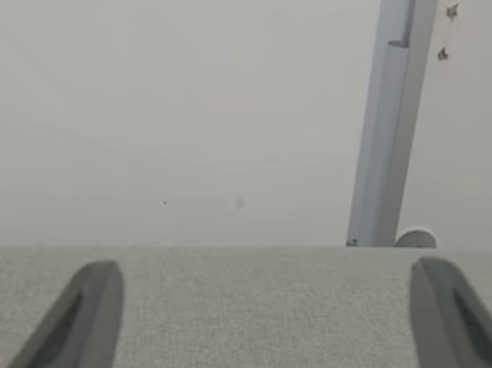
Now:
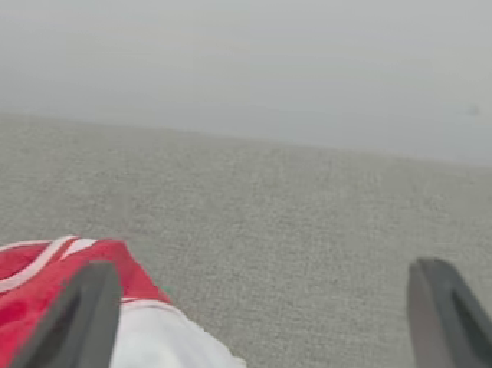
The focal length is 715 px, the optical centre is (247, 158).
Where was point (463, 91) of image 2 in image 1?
[230, 188]
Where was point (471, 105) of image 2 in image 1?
[239, 201]
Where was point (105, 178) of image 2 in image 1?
out of view
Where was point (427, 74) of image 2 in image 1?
[195, 174]
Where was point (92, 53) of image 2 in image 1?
out of view
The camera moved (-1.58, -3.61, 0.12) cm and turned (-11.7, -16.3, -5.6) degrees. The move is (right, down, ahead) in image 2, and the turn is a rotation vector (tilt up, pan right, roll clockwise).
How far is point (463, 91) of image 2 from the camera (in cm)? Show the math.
Same point in image 1: (230, 188)
Lens distortion: small
Without the rotation = (230, 188) rotated by (11.7, 16.3, 5.6) degrees = (444, 47)
Parallax in y = 47 - 91 = -44 px
Pixels from centre = 47 - 158 = -111 px
Depth = (focal length * move down - pixels from centre * move ahead) / parallax = (715 * (-3.61) - (-111) * 0.12) / (-44) = (-2581.15 - (-13.32)) / (-44) = -2567.83 / (-44) = 58.4 cm
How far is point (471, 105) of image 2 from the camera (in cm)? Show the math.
Same point in image 1: (239, 201)
Lens distortion: small
Without the rotation = (239, 201) rotated by (11.7, 16.3, 5.6) degrees = (452, 62)
Parallax in y = 62 - 105 = -43 px
Pixels from centre = 62 - 158 = -96 px
Depth = (focal length * move down - pixels from centre * move ahead) / parallax = (715 * (-3.61) - (-96) * 0.12) / (-43) = (-2581.15 - (-11.52)) / (-43) = -2569.63 / (-43) = 59.8 cm
